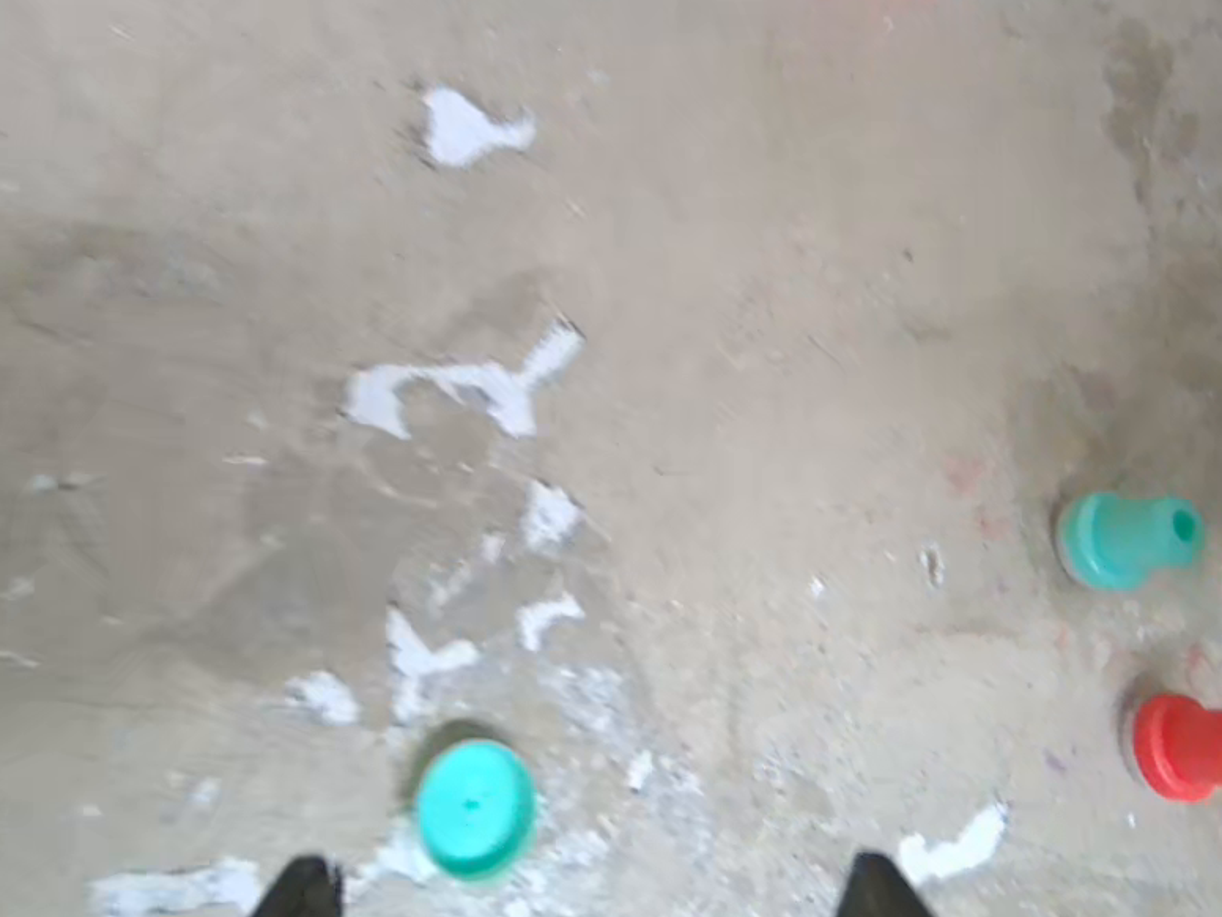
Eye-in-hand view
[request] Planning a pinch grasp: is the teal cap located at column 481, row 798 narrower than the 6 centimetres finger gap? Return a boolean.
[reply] True
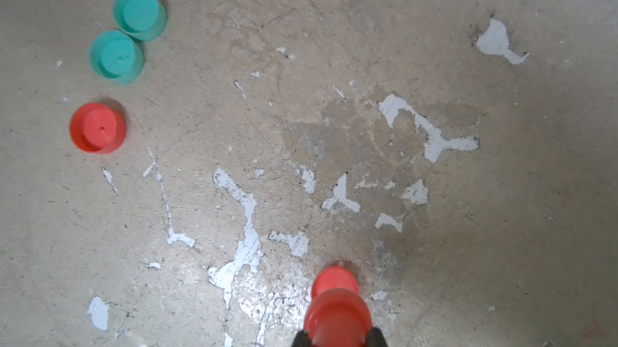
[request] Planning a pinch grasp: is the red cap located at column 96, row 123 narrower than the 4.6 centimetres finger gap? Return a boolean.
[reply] True
